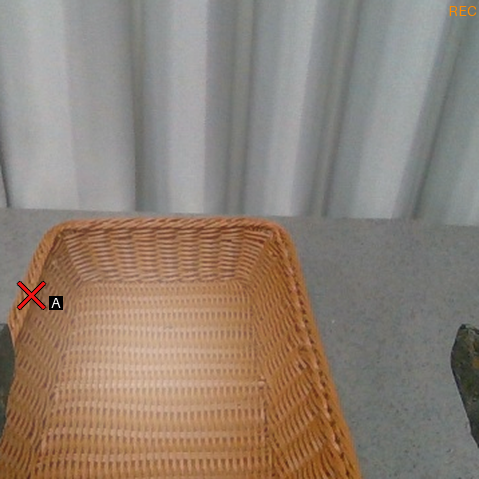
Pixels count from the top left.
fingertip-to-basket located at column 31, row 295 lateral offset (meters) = 0.13 to the left
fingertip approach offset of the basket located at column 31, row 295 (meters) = 0.28
